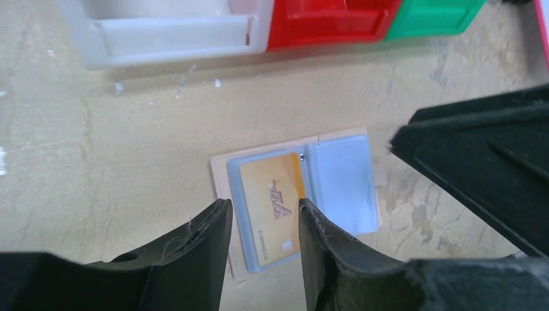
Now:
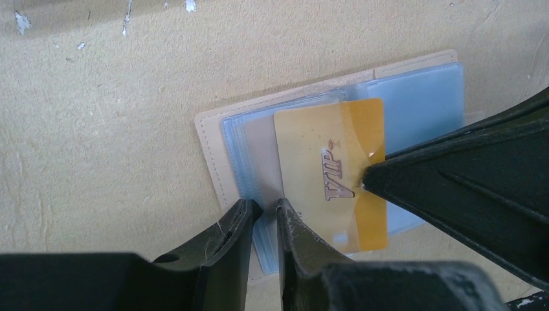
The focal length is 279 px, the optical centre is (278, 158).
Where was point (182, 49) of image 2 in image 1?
[211, 108]
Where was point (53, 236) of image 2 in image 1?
[111, 227]
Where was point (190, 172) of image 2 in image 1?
[209, 185]
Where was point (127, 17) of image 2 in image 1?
[180, 88]
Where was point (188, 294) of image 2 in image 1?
on the gripper
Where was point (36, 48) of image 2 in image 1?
[123, 102]
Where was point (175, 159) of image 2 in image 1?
[200, 176]
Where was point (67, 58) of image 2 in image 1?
[141, 109]
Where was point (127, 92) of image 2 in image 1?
[175, 132]
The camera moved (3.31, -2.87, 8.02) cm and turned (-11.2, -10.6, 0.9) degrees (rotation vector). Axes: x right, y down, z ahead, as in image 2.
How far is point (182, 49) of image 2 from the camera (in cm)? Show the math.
In image 1: (211, 108)
Lens distortion: small
Corrected for the turn = (211, 108) rotated by (11.2, 10.6, -0.9) degrees = (261, 52)
Shift in x = 261 − 182 = 79 px
Pixels from centre = 261 − 278 = -17 px
Depth = (focal length × move right − pixels from centre × move ahead) / shift = (279 × 3.31 − (-17) × 8.02) / 79 = (923.49 − (-136.34)) / 79 = 1059.83 / 79 = 13.4 cm
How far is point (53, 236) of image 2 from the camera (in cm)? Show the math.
In image 1: (111, 227)
Lens distortion: small
Corrected for the turn = (111, 227) rotated by (11.2, 10.6, -0.9) degrees = (179, 170)
Shift in x = 179 − 53 = 126 px
Pixels from centre = 179 − 278 = -99 px
Depth = (focal length × move right − pixels from centre × move ahead) / shift = (279 × 3.31 − (-99) × 8.02) / 126 = (923.49 − (-793.98)) / 126 = 1717.47 / 126 = 13.6 cm
